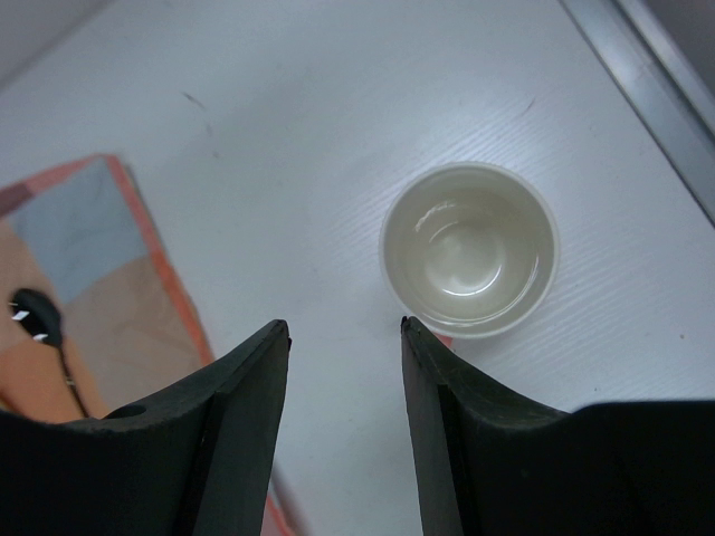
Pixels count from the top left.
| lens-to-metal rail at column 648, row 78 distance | 28 centimetres |
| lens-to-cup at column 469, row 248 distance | 30 centimetres |
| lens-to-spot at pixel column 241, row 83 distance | 33 centimetres |
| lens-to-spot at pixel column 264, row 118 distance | 33 centimetres |
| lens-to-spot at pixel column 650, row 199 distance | 28 centimetres |
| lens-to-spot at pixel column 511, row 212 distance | 20 centimetres |
